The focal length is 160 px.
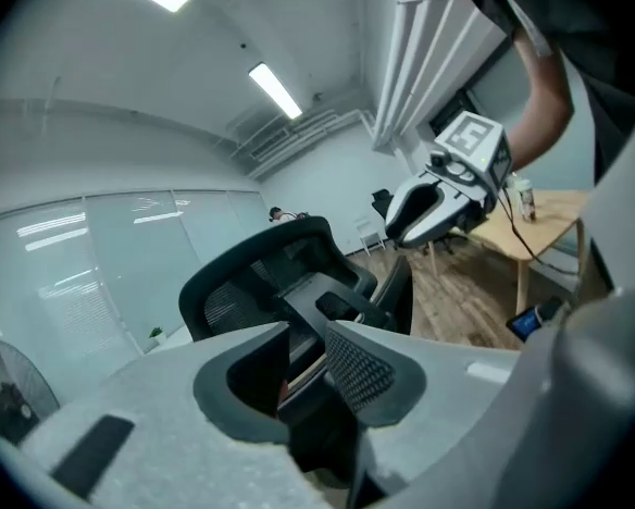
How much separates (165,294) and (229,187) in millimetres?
2133

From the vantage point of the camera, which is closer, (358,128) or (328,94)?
(328,94)

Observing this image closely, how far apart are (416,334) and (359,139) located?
11.564 ft

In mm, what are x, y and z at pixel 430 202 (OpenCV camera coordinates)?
(141, -62, 178)

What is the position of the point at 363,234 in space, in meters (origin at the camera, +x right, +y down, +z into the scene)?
(0.995, -0.427, 3.454)

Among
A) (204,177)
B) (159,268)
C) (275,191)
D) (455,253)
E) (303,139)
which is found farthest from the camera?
(275,191)

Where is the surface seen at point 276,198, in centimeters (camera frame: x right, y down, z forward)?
(-93.8, -129.6, 358.4)

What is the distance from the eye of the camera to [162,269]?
133.2cm

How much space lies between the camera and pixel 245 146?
9.030 ft

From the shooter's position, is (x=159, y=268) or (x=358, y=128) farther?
(x=358, y=128)

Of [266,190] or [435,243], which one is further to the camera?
[266,190]

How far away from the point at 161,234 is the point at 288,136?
2.820 meters

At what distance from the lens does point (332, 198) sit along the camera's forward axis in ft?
11.153

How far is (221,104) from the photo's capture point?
154.5cm

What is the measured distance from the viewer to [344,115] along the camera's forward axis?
2.479 m

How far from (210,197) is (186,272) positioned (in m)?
1.269

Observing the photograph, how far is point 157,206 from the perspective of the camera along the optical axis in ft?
4.491

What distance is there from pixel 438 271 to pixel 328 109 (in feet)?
10.709

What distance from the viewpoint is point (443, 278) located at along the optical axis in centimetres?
157.7

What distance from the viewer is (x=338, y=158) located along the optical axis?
313.3 cm

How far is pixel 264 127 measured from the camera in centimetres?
235.4

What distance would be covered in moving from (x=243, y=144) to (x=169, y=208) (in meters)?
1.985

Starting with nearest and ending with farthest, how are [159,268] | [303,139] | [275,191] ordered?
[159,268], [303,139], [275,191]
